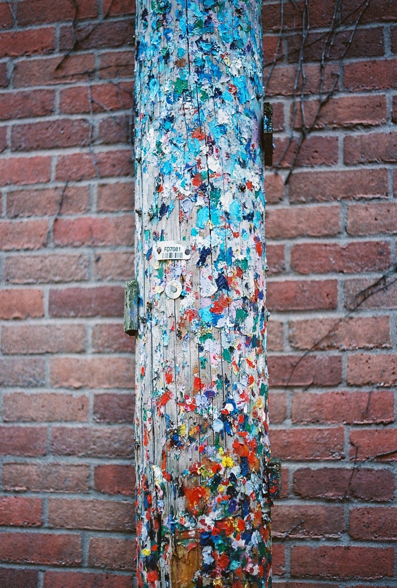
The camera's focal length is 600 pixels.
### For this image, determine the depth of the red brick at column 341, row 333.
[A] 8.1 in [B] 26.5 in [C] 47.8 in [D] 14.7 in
C

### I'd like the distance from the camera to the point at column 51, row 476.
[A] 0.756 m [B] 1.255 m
B

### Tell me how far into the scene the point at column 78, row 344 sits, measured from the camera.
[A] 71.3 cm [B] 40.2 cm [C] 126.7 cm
C

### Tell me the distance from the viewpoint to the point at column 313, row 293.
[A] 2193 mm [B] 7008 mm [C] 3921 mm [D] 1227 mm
D

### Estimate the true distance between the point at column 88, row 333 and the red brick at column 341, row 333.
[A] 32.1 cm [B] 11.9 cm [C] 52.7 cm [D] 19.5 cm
C

